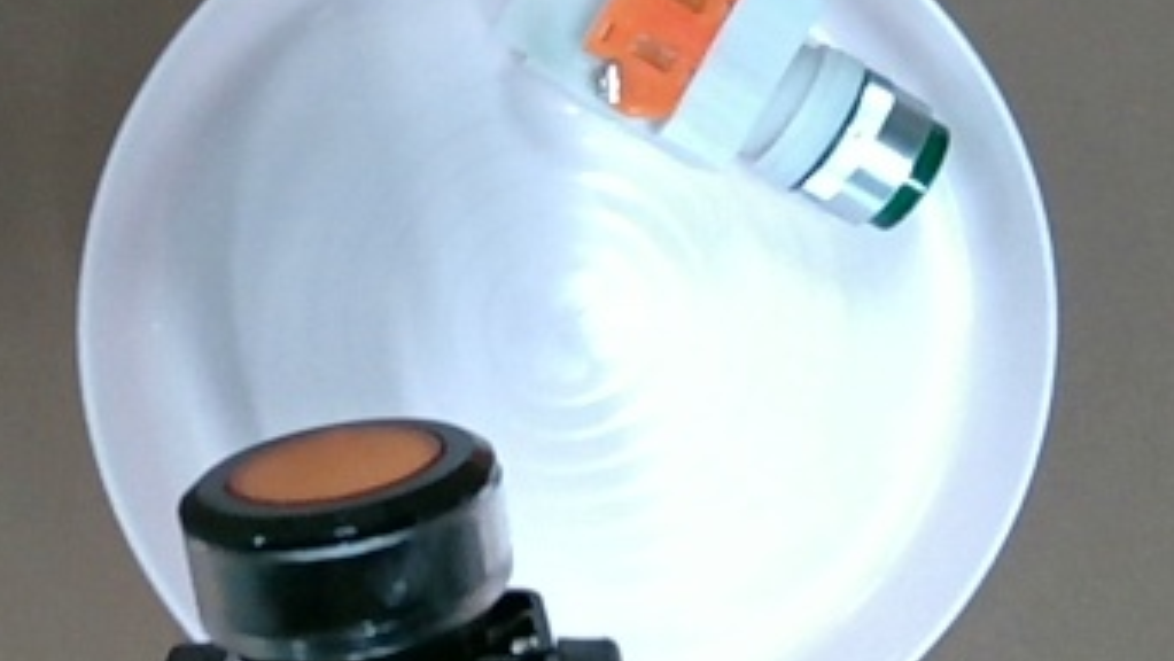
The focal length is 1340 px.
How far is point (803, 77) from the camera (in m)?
0.239
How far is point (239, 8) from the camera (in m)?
0.249
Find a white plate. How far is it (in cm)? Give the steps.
Position in the image: (759, 411)
Endpoints: (114, 149), (1044, 416)
Size in the image = sqrt((1044 - 114)^2 + (416 - 149)^2) = 968 px
Actual size: about 18.4 cm
Distance = focal length * actual size / size in the image = 1340 * 18.4 / 968 = 25.5 cm
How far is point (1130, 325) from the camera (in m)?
0.269
